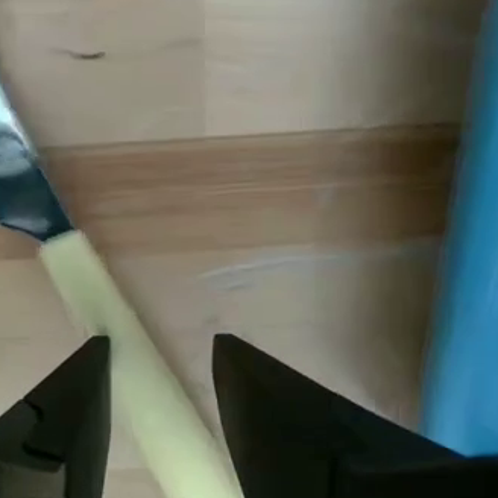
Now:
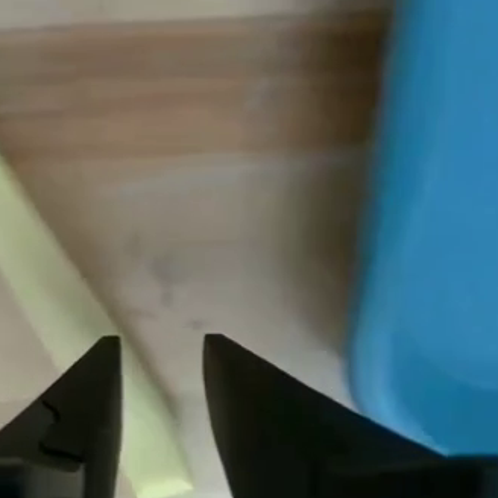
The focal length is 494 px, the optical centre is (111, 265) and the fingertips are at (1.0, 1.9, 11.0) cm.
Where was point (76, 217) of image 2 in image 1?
[158, 302]
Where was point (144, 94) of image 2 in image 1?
[225, 196]
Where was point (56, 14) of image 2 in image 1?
[151, 130]
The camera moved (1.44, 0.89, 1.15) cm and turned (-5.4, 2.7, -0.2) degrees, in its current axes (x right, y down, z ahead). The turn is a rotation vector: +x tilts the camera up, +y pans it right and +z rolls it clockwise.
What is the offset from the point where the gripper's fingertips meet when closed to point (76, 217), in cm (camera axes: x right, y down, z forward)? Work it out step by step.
In image 1: (158, 302)
Lens distortion: small
Without the rotation = (158, 302) rotated by (5.4, -2.7, 0.2) degrees = (134, 255)
Shift in x = 134 − 76 = 58 px
Pixels from centre = 134 − 111 = 23 px
Depth = (focal length × move right − pixels from centre × move ahead) / shift = (494 × 1.44 − 23 × 1.15) / 58 = (711.36 − 26.45) / 58 = 684.91 / 58 = 11.8 cm
Right of the camera = (x − centre x) × depth / focal length = (76 − 111) × 11.8 / 494 = -0.8 cm
Down from the camera = (y − centre y) × depth / focal length = (217 − 265) × 11.8 / 494 = -1.1 cm
Offset = (right, down, depth) − fingertips = (-0.8, -1.1, 11.8) − (1.0, 1.9, 11.0) = (-1.8, -3.0, 0.8) cm
Between the fingers? no
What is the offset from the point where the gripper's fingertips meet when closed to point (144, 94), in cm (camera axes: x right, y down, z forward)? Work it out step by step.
In image 1: (225, 196)
Lens distortion: small
Without the rotation = (225, 196) rotated by (5.4, -2.7, 0.2) degrees = (203, 149)
Shift in x = 203 − 144 = 59 px
Pixels from centre = 203 − 111 = 92 px
Depth = (focal length × move right − pixels from centre × move ahead) / shift = (494 × 1.44 − 92 × 1.15) / 59 = (711.36 − 105.8) / 59 = 605.56 / 59 = 10.3 cm
Right of the camera = (x − centre x) × depth / focal length = (144 − 111) × 10.3 / 494 = 0.7 cm
Down from the camera = (y − centre y) × depth / focal length = (94 − 265) × 10.3 / 494 = -3.6 cm
Offset = (right, down, depth) − fingertips = (0.7, -3.6, 10.3) − (1.0, 1.9, 11.0) = (-0.3, -5.5, -0.7) cm
Between the fingers? no
